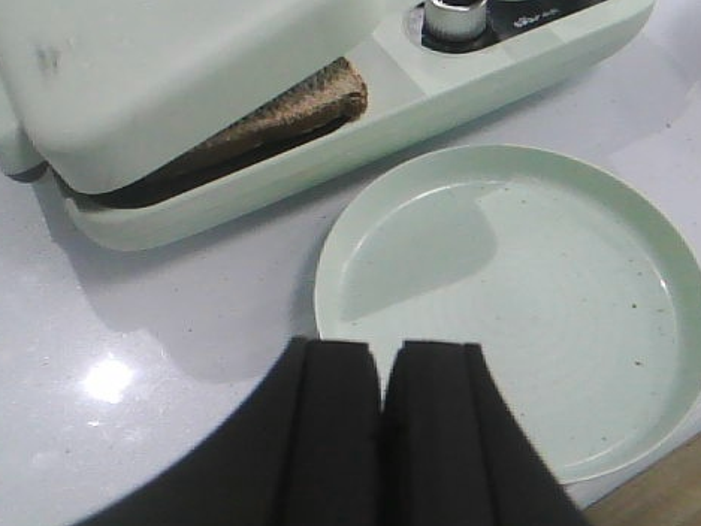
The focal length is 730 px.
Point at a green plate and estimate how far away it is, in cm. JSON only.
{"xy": [510, 248], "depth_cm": 38.0}
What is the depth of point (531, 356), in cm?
34.3
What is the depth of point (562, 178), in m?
0.40
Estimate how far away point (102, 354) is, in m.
0.35
